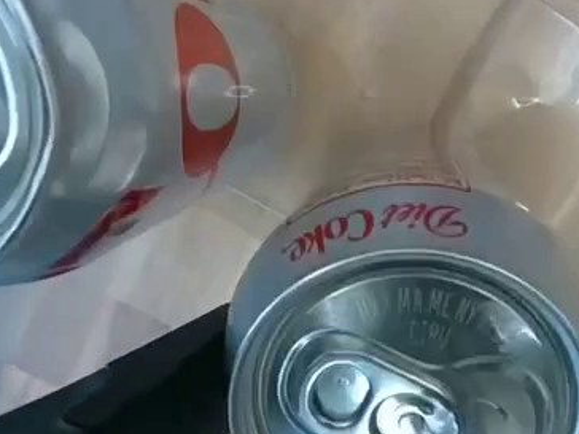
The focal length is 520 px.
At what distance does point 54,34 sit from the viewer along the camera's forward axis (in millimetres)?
75

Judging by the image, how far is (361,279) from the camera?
0.247 feet

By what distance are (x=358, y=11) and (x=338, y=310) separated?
0.407 ft

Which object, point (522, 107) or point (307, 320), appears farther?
point (522, 107)

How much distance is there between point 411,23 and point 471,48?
0.071 ft

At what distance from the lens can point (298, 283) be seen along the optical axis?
0.255ft

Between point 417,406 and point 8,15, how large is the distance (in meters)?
0.077

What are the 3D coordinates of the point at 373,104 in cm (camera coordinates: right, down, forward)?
(2.9, -3.9, 17.6)

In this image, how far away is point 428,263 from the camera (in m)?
0.072

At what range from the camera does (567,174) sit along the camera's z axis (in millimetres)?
167

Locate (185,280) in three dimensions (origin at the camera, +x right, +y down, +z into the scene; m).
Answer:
(-0.039, 0.025, 0.210)

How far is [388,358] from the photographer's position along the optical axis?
0.076 meters

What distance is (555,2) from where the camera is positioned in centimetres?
15.4

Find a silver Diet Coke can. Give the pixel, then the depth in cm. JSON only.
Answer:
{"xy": [414, 374], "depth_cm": 7.5}

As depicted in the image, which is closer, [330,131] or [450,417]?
[450,417]

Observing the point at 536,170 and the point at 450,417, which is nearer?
the point at 450,417

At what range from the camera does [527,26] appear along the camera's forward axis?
0.158 metres

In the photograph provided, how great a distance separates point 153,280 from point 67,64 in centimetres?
14.6
